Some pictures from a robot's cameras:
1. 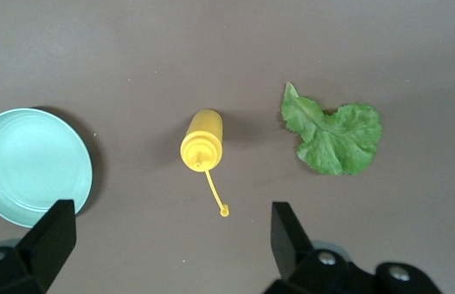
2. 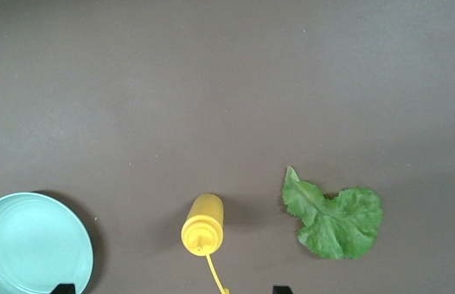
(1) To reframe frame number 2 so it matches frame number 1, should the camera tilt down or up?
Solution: down
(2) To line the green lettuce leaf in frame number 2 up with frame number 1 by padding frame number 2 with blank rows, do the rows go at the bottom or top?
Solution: bottom
